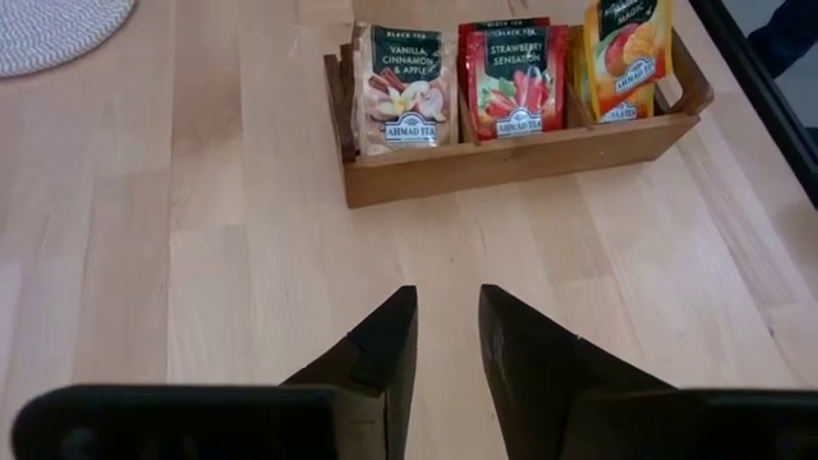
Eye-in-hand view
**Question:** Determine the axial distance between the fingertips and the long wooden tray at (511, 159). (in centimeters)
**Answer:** About 17.3 cm

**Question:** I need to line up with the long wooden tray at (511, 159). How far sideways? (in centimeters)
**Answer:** Right by 5.4 cm

